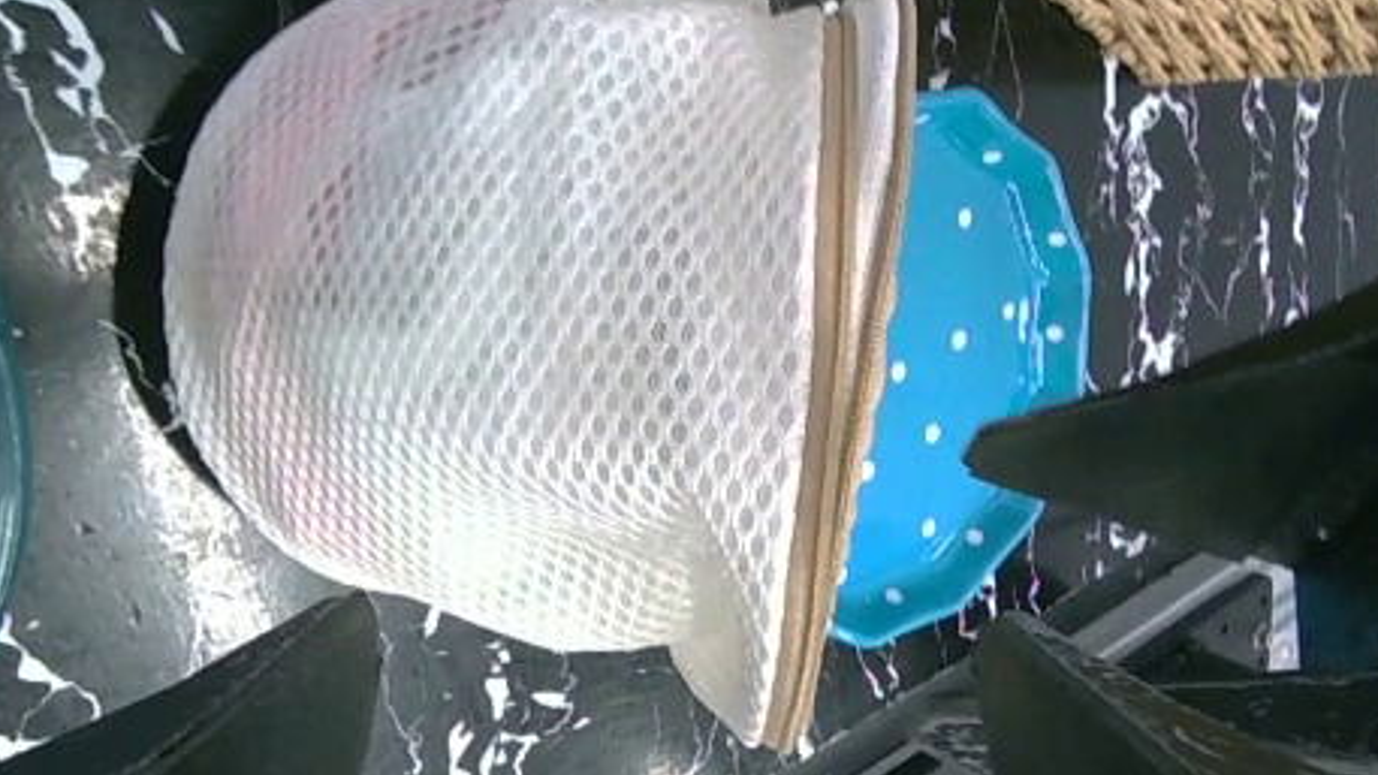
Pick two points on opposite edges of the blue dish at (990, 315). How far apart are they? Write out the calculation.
Real size: about 18.1 cm
Opposite edges: (940, 616), (1018, 134)
Size in pixels = sqrt((1018 - 940)^2 + (616 - 134)^2) = 488 px
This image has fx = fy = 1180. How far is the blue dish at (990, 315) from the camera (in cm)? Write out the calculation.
Depth = focal length * real size / size in pixels = 1180 * 18.1 / 488 = 43.8 cm
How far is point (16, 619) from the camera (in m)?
0.28
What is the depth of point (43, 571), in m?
0.28
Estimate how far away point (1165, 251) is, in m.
0.53
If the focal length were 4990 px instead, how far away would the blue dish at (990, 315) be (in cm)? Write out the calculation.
Depth = focal length * real size / size in pixels = 4990 * 18.1 / 488 = 185.1 cm
